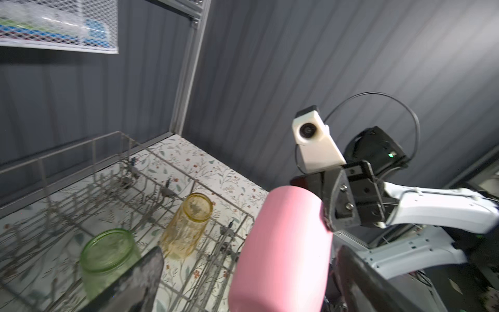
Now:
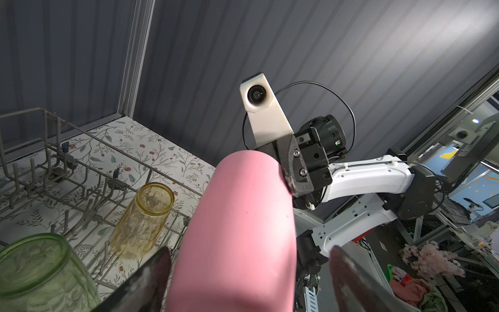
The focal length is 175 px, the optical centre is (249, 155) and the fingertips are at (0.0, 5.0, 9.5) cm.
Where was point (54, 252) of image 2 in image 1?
[124, 244]
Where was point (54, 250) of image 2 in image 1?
[124, 243]
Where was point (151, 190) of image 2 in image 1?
[194, 200]
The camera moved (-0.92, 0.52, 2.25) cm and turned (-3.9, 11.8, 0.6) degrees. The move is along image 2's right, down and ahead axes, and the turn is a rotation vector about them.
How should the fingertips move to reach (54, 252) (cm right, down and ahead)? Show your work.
Same point in image 1: (124, 244)
Lens distortion: small
With the camera's turn undone = (124, 244) rotated by (3.9, -11.8, -0.6) degrees = (67, 247)
Parallax in x = 67 − 54 = 13 px
Pixels from centre = 67 − 249 = -182 px
Depth = (focal length × move right − pixels from centre × move ahead) ÷ parallax = (175 × (-0.92) − (-182) × 2.25) ÷ 13 = (-161 − (-409.5)) ÷ 13 = 248.5 ÷ 13 = 19.1 cm
Right of the camera ≈ -21.4 cm
Down from the camera ≈ 9.9 cm
Offset = (right, down, depth) − fingertips = (-21.4, 9.9, 19.1) − (0.0, 5.0, 9.5) = (-21.4, 4.9, 9.6) cm
Would the fingertips close on that exact spot? no
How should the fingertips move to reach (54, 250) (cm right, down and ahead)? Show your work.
Same point in image 1: (124, 243)
Lens distortion: small
With the camera's turn undone = (124, 243) rotated by (3.9, -11.8, -0.6) degrees = (67, 246)
Parallax in x = 67 − 54 = 13 px
Pixels from centre = 67 − 249 = -182 px
Depth = (focal length × move right − pixels from centre × move ahead) ÷ parallax = (175 × (-0.92) − (-182) × 2.25) ÷ 13 = (-161 − (-409.5)) ÷ 13 = 248.5 ÷ 13 = 19.1 cm
Right of the camera ≈ -21.4 cm
Down from the camera ≈ 9.7 cm
Offset = (right, down, depth) − fingertips = (-21.4, 9.7, 19.1) − (0.0, 5.0, 9.5) = (-21.4, 4.7, 9.6) cm
Would the fingertips close on that exact spot? no
